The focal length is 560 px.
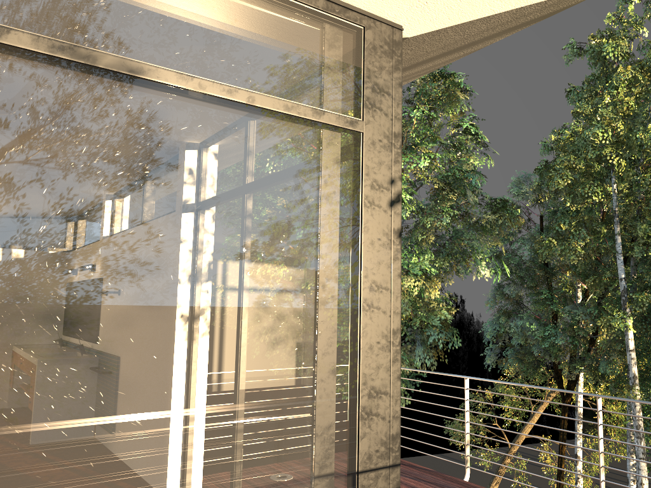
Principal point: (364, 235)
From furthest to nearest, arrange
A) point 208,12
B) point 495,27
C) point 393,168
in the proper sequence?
1. point 495,27
2. point 393,168
3. point 208,12

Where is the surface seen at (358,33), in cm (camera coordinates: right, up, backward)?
(-2, 82, -228)

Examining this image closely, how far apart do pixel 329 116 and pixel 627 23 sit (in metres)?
16.6

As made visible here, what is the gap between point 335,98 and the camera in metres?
2.18

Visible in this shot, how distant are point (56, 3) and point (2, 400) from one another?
3.62 feet

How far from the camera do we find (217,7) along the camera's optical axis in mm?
1912

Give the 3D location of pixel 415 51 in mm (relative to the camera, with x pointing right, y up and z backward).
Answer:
(250, 908, -2766)

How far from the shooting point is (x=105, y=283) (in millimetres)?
1618

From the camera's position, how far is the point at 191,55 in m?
1.84

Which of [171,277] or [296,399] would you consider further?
[296,399]

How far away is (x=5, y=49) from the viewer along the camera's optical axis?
152 cm

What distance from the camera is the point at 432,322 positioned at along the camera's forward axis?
906cm

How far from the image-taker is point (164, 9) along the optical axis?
180 cm

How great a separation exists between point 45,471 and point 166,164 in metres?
0.92

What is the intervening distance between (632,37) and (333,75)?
15722 mm

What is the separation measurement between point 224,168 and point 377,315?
0.81 metres

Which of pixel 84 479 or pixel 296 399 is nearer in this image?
pixel 84 479

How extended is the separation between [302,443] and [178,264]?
759mm

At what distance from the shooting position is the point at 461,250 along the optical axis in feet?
38.9

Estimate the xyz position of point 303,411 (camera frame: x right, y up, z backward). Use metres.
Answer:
(-0.21, -0.62, -1.96)

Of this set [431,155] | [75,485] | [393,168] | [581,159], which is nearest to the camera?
[75,485]

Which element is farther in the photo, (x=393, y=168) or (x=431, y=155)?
(x=431, y=155)

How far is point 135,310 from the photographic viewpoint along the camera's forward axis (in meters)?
1.66
